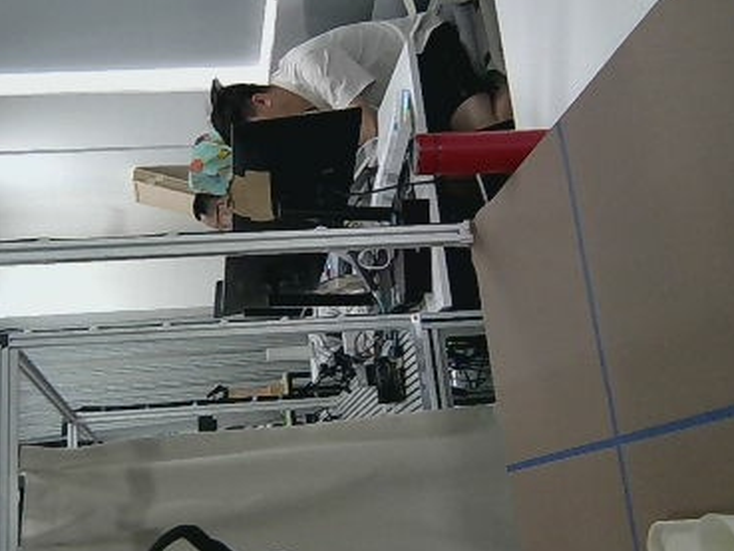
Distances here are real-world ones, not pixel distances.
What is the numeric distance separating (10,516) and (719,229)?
1547 millimetres

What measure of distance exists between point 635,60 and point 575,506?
0.560 meters

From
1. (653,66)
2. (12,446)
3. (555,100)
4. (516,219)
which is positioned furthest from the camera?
(12,446)

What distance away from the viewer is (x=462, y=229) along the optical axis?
1527 mm

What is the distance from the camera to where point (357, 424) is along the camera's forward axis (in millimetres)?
2026

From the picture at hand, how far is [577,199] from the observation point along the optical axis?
1.139 m

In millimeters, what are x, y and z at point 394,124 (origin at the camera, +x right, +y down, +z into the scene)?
(71, -394, 2405)

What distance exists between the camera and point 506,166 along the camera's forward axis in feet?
4.657

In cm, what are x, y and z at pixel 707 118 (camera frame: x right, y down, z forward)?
(30.6, -14.2, 86.2)

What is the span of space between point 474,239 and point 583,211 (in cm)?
42.3

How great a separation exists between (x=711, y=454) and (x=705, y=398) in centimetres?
5.1

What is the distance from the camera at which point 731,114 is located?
82.4cm

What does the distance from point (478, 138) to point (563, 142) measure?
0.258m

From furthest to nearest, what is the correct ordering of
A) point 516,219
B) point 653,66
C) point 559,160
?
point 516,219
point 559,160
point 653,66

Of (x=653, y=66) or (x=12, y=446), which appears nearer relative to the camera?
(x=653, y=66)

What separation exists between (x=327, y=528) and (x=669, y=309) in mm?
1186

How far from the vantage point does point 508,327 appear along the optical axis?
55.54 inches

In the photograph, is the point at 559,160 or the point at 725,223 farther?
the point at 559,160

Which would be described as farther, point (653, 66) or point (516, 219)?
point (516, 219)

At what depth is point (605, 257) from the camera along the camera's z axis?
107.6 centimetres

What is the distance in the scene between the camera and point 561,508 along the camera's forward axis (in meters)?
1.242

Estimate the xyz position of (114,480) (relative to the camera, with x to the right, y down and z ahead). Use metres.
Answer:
(-0.534, 0.435, 1.913)

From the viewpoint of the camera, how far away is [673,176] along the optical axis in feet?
3.037
